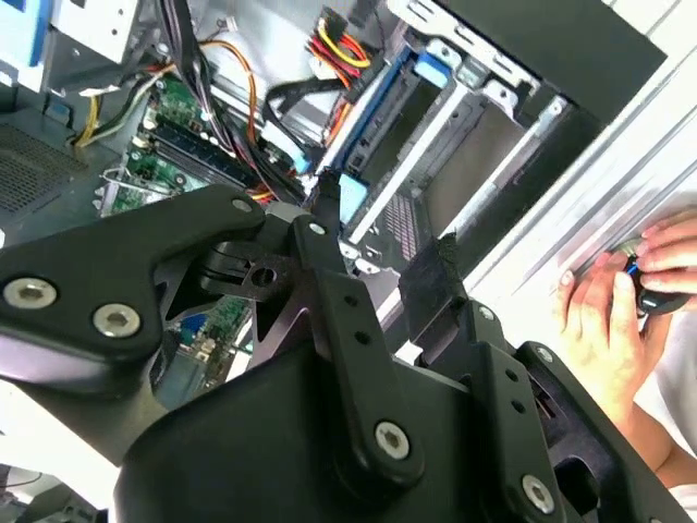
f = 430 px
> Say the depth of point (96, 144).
Point (96, 144) appears at a camera distance of 0.395 m.
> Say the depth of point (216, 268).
Point (216, 268) appears at a camera distance of 0.100 m.
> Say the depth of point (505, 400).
Point (505, 400) appears at a camera distance of 0.083 m.
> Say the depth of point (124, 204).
Point (124, 204) appears at a camera distance of 0.419 m.
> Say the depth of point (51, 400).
Point (51, 400) appears at a camera distance of 0.061 m.
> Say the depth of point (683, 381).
Point (683, 381) appears at a camera distance of 0.578 m.
